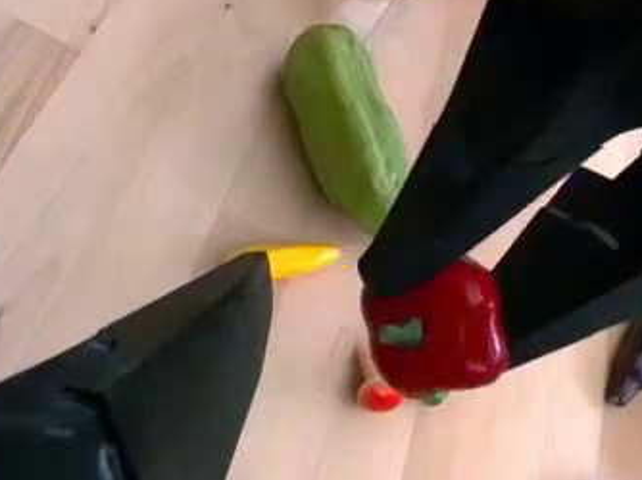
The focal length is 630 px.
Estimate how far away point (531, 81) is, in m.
0.12
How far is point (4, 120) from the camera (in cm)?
28.2
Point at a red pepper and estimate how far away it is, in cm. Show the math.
Location: (435, 325)
Edge pixels: (372, 345), (499, 316)
Size in pixels = √((499 − 372)² + (345 − 316)²) = 130 px
True size ≈ 2.6 cm
Depth = focal length × true size / size in pixels = 630 × 2.6 / 130 = 12.6 cm
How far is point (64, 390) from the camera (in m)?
0.06
